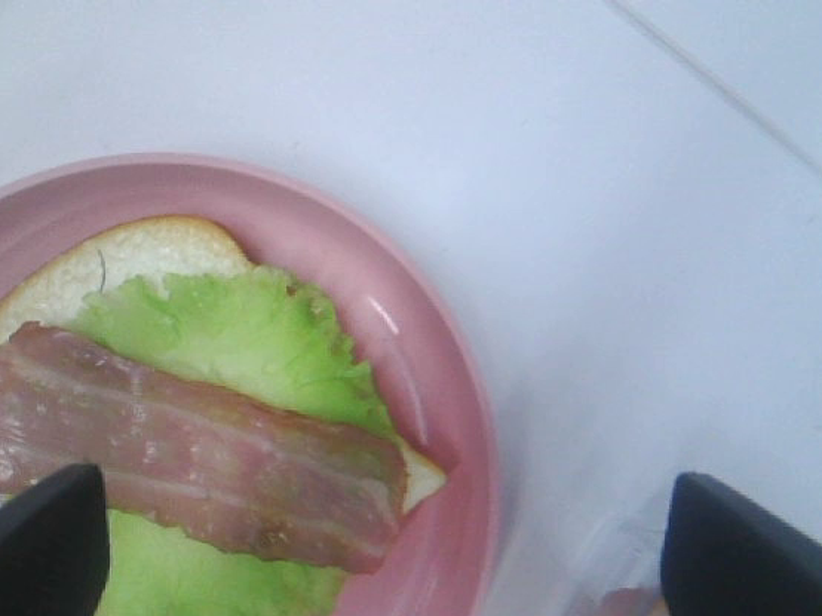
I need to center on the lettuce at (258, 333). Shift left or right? left
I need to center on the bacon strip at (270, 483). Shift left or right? left
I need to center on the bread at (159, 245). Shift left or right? left
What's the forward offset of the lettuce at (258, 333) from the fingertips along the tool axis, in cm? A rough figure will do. 11
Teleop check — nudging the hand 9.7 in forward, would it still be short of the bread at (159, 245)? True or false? false
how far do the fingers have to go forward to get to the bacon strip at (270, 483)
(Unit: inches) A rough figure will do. 3
